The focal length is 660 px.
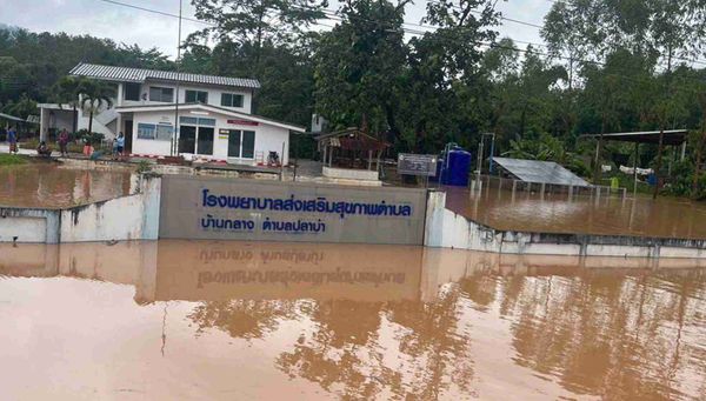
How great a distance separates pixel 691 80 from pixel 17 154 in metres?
47.6

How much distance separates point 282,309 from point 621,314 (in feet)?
17.9

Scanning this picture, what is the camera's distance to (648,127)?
170 ft

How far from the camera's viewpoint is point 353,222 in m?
15.1

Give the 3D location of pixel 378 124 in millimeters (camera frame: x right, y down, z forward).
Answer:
(1364, -4125, 35781)

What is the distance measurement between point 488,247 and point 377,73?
63.1 feet

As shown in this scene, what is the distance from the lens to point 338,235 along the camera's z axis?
49.0 ft

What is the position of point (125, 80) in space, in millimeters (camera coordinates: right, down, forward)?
(-14187, -7479, 41344)

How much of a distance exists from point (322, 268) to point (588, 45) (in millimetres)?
51056

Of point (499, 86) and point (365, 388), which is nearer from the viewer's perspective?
point (365, 388)

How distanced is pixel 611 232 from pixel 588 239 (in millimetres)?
4238

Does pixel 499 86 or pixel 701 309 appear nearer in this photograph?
pixel 701 309

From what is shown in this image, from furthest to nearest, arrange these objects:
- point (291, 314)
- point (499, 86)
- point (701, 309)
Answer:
1. point (499, 86)
2. point (701, 309)
3. point (291, 314)

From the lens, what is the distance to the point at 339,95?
111 ft

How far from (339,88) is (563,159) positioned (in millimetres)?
17686

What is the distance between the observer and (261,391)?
613 centimetres

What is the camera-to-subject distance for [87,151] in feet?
110

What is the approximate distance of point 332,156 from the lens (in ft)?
111

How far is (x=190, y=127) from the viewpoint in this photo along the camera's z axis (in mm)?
35625

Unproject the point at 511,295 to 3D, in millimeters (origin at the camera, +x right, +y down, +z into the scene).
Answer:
(2717, 1636, 11391)

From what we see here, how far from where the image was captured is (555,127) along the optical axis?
5616 cm

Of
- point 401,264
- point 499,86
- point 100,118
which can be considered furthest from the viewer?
point 499,86

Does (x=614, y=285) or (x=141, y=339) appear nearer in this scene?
(x=141, y=339)
